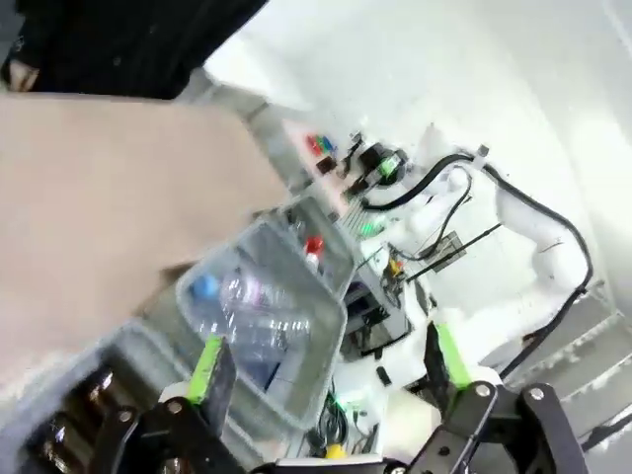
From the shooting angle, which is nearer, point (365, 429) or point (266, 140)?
point (365, 429)

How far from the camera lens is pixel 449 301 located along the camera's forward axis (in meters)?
3.095

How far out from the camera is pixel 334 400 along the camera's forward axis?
844 millimetres

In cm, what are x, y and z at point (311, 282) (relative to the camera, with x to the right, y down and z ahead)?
(-0.8, 7.0, 62.2)

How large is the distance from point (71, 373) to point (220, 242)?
40.0cm

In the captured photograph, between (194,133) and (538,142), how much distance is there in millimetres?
3026

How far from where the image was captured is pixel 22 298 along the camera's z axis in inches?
9.98

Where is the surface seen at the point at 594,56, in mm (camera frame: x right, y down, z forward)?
(1657, -1103, 1441)

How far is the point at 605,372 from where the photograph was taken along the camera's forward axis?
6.925ft

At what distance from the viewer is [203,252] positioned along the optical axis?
545 mm

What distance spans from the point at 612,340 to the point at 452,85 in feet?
8.734

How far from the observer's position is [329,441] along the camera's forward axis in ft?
2.400

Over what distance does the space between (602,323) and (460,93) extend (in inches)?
96.78

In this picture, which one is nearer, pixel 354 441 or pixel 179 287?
pixel 179 287

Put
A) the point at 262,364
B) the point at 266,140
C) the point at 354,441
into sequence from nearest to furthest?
1. the point at 262,364
2. the point at 354,441
3. the point at 266,140

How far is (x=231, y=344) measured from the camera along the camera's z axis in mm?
481

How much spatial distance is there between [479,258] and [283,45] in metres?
2.507

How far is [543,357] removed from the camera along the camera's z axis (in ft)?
8.726

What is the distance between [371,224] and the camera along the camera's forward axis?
2.101 meters

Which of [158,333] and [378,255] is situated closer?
[158,333]

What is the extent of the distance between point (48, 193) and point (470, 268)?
10.294 feet

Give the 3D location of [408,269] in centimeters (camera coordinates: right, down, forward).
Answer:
(61.0, 17.5, 231.0)

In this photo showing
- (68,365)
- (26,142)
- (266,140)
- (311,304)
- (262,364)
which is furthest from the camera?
(266,140)
